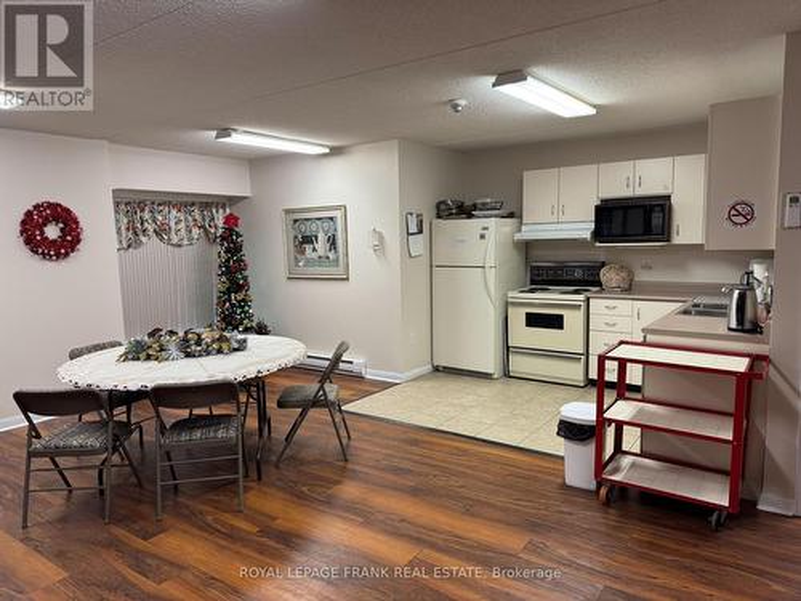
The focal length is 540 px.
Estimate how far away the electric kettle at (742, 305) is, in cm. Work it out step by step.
Opposite edges: (746, 270), (749, 333)
True span ≈ 36.0 cm
Span in pixels = sqrt((749 - 746)^2 + (333 - 270)^2) = 63 px
Depth = focal length * true span / span in pixels = 540 * 36.0 / 63 = 308.6 cm
